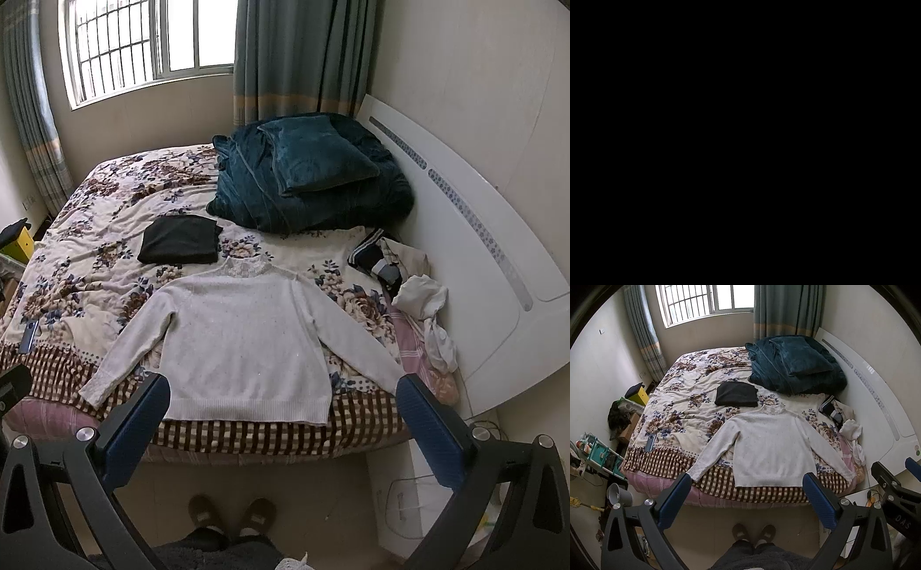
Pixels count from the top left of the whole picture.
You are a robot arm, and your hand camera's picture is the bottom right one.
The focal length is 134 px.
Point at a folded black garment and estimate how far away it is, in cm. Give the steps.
Position in the image: (736, 393)
Edges: (716, 392), (757, 394)
Span in the image = √((757 - 716)² + (394 - 392)²) = 41 px
Physical span ≈ 31.5 cm
Distance = focal length · physical span / span in the image = 134 · 31.5 / 41 = 103.0 cm
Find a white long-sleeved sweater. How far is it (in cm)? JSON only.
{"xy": [772, 447], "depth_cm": 76.2}
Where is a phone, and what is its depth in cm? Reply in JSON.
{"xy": [650, 443], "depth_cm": 77.2}
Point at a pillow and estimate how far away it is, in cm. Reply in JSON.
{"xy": [795, 366], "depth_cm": 91.5}
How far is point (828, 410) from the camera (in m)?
0.900
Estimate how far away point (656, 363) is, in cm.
160.5
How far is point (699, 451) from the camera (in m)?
0.752
